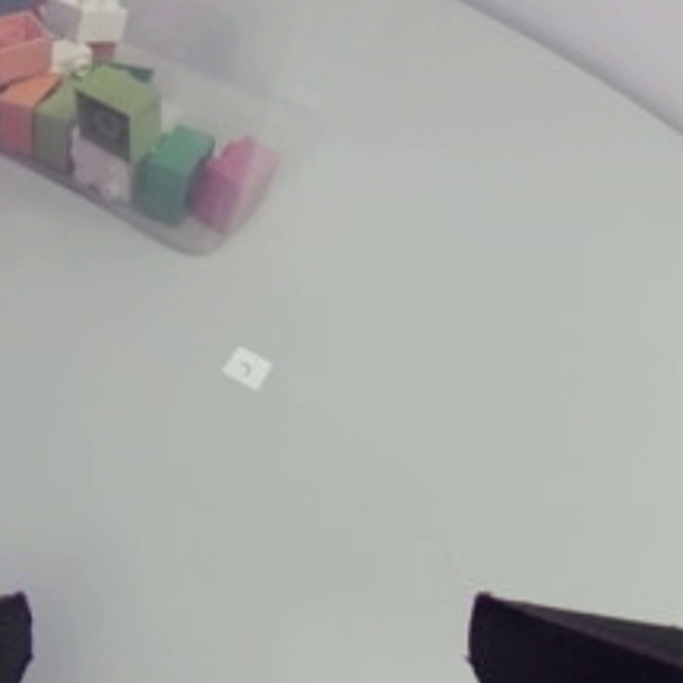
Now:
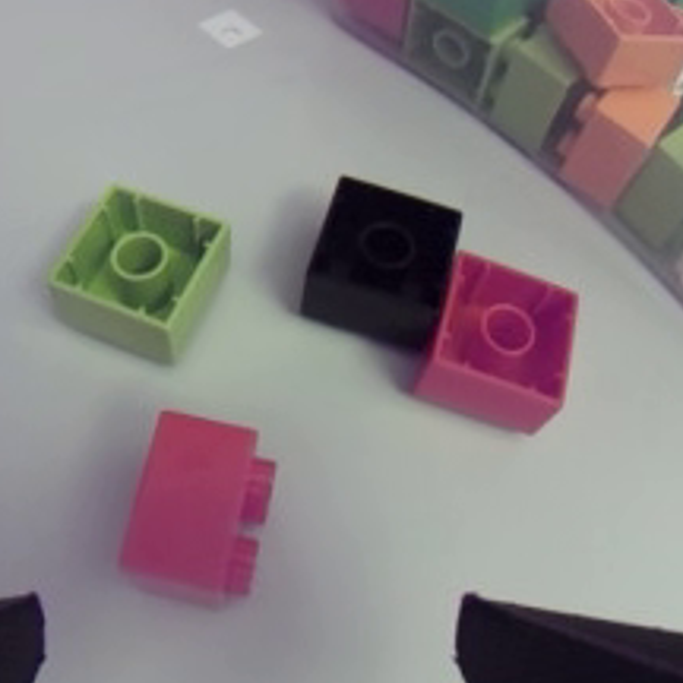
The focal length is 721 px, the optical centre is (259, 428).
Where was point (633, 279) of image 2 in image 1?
[49, 192]
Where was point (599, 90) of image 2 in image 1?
[0, 88]
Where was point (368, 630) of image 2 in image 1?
out of view
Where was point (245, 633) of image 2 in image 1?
out of view
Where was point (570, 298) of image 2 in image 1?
out of view
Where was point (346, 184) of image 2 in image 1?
out of view
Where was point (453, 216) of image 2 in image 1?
out of view
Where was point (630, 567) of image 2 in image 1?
[38, 337]
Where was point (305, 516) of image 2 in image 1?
out of view
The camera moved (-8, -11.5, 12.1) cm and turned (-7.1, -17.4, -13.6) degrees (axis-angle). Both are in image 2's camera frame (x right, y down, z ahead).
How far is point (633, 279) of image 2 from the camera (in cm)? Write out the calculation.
Match in image 1: (49, 192)
Lens distortion: too large to triangulate
Depth by eye: about 18.9 cm
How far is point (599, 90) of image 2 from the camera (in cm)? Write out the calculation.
Match in image 1: (0, 88)
Lens distortion: too large to triangulate
Depth by eye: about 16.1 cm
